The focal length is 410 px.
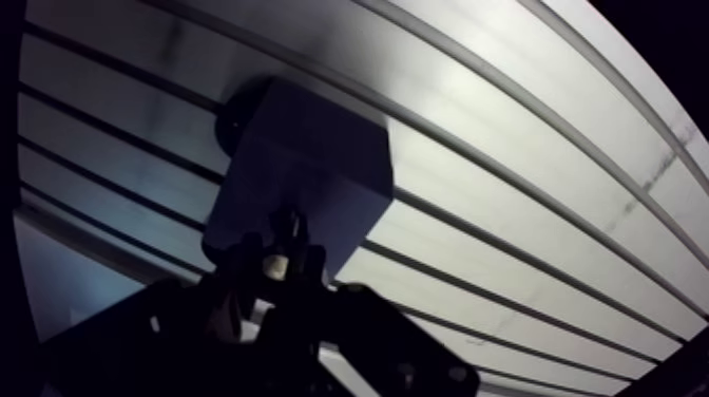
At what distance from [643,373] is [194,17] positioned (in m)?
0.67

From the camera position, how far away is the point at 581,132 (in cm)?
23.4

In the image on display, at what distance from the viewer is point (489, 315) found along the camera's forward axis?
34.7cm

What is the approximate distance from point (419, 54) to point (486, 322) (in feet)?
0.84

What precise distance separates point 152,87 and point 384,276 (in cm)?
22.1

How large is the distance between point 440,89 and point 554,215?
0.445 feet

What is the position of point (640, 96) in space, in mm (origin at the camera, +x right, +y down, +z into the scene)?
(200, -78, 218)

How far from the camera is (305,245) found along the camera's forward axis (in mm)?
167

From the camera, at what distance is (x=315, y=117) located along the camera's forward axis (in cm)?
20.7

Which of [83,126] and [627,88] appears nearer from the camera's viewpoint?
[627,88]

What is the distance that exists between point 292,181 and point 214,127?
95 millimetres

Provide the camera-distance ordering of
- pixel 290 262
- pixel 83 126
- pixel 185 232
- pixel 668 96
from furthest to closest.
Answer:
pixel 185 232 → pixel 83 126 → pixel 668 96 → pixel 290 262

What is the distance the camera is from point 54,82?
0.22 m

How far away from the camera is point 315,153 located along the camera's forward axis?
0.18m

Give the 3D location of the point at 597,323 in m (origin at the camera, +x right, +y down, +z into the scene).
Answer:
(0.262, 0.121, 0.358)

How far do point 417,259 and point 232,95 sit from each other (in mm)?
179

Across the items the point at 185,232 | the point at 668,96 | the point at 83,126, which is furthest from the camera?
the point at 185,232

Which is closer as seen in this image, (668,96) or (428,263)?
(668,96)

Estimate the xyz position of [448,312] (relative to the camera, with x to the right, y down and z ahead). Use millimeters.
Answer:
(88, 91, 345)

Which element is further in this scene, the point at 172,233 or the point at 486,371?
the point at 486,371

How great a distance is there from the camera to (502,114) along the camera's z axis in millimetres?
231

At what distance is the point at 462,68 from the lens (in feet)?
0.71

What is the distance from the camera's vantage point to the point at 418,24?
20.8 centimetres
